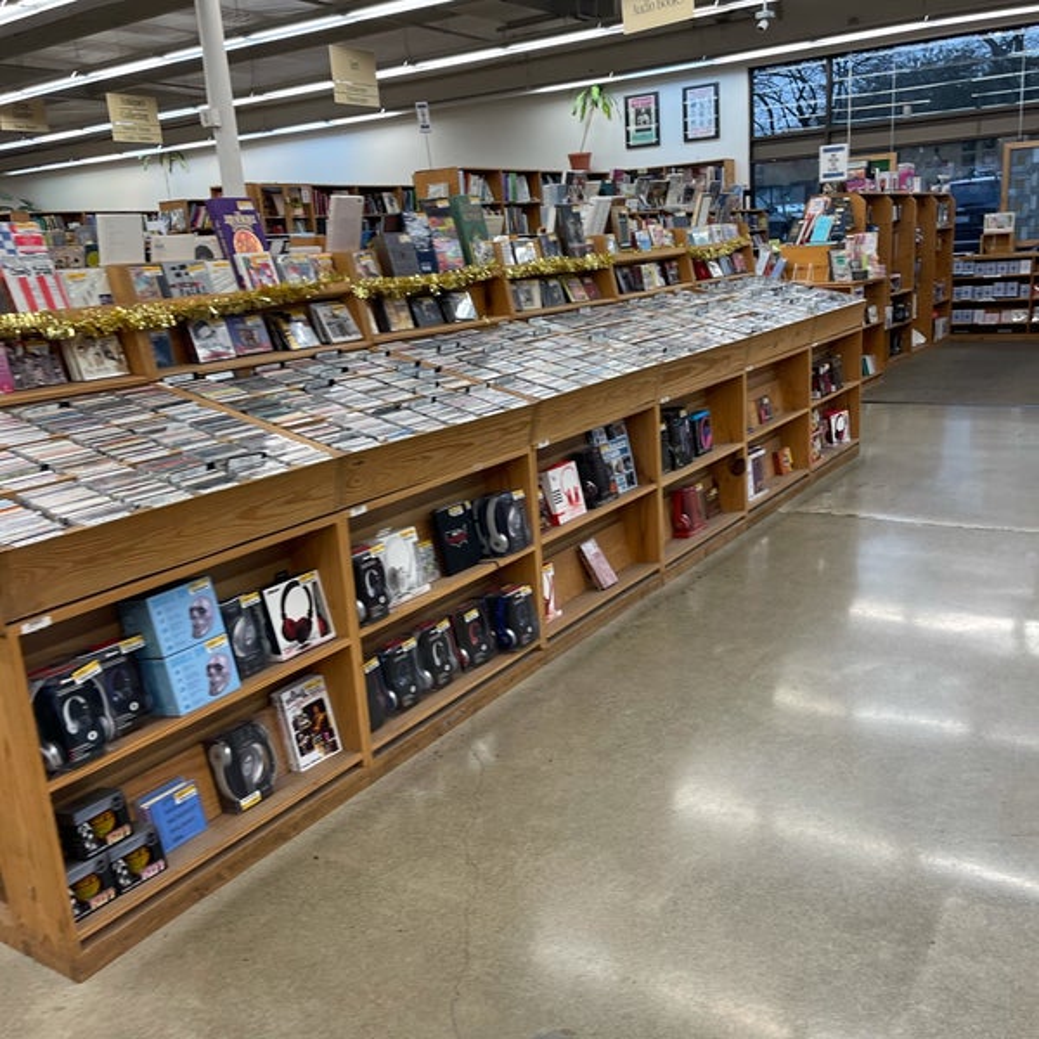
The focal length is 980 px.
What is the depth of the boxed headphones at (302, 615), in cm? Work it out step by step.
Endpoints: (287, 578), (307, 650)
Physical size ≈ 23.7 cm
Size in pixels = √((307 - 287)² + (650 - 578)²) = 75 px
Depth = focal length · physical size / size in pixels = 980 · 23.7 / 75 = 309.7 cm
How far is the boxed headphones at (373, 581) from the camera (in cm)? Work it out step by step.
Endpoints: (364, 547), (376, 621)
Physical size ≈ 25.6 cm
Size in pixels = √((376 - 364)² + (621 - 547)²) = 75 px
Depth = focal length · physical size / size in pixels = 980 · 25.6 / 75 = 334.5 cm
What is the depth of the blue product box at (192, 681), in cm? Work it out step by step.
Endpoints: (147, 692), (236, 665)
Physical size ≈ 26.3 cm
Size in pixels = √((236 - 147)² + (692 - 665)²) = 93 px
Depth = focal length · physical size / size in pixels = 980 · 26.3 / 93 = 277.1 cm
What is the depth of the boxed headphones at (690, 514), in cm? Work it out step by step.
Endpoints: (688, 485), (688, 538)
Physical size ≈ 29.6 cm
Size in pixels = 538 - 485 = 53 px
Depth = focal length · physical size / size in pixels = 980 · 29.6 / 53 = 547.3 cm
